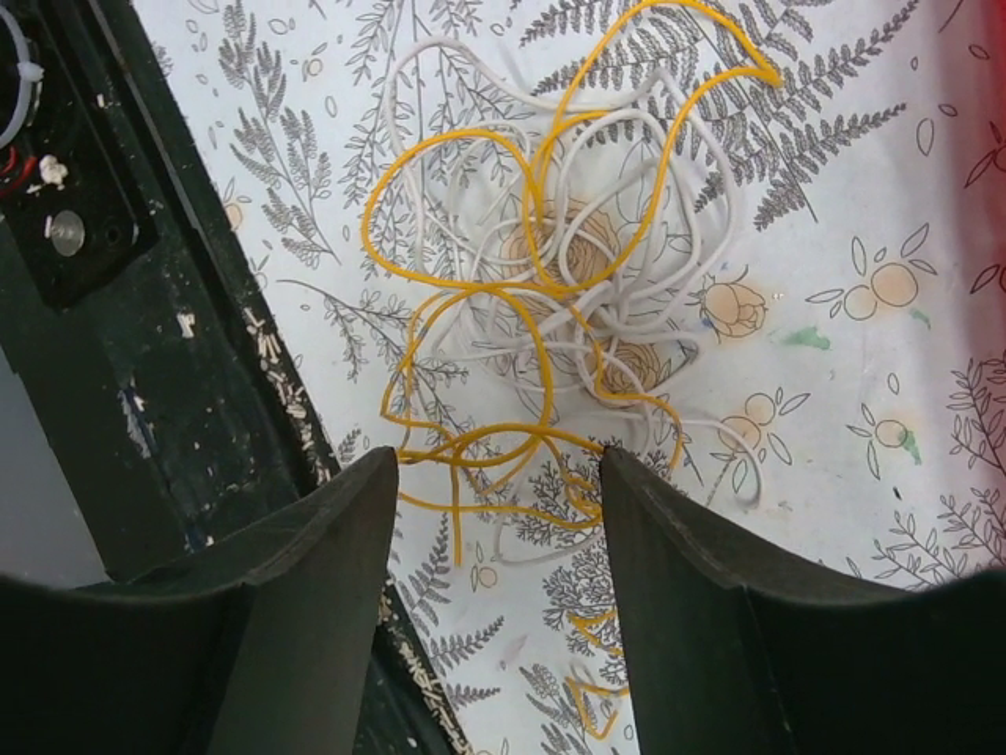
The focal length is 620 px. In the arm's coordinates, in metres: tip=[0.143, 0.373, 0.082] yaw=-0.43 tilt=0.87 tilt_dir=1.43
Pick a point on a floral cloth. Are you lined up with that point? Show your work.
Floral cloth: at (851, 318)
Spot straight below the gripper: (563, 432)
Gap right in the picture ≈ 0.087 m
Gap up in the picture ≈ 0.038 m
Picture right, in the arm's axes = (cos(yaw), sin(yaw)) = (cos(-0.43), sin(-0.43)) = (0.909, -0.417)
Picture up, in the arm's axes = (-sin(yaw), cos(yaw)) = (0.417, 0.909)
Move = gap right * picture right + gap up * picture up = 0.087 * (0.909, -0.417) + 0.038 * (0.417, 0.909) = (0.095, -0.002) m
New position = tip + move = (0.143, 0.373) + (0.095, -0.002) = (0.238, 0.371) m
Length of the move = sqrt(0.095^2 + (-0.002)^2) = 0.095 m
Lined up (within 0.02 m)? 0.095 >= 0.02, so no
